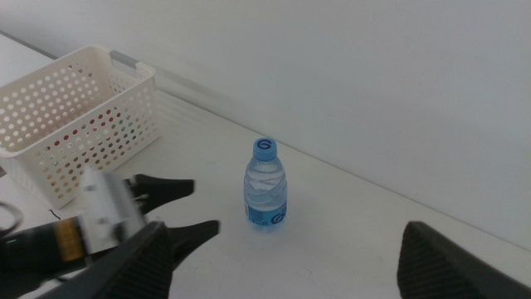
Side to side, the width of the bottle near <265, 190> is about 5.9 cm.
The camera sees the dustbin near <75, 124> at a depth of 55.3 cm.
